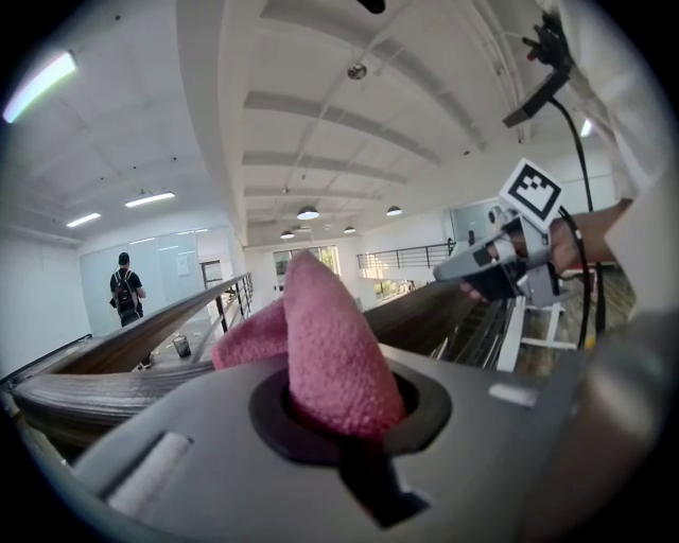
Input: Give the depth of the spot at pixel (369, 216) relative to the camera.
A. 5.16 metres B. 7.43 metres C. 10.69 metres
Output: B.
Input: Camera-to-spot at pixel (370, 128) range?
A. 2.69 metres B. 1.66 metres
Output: A.
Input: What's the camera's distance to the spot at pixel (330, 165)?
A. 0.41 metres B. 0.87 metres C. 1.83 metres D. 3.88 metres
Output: D.
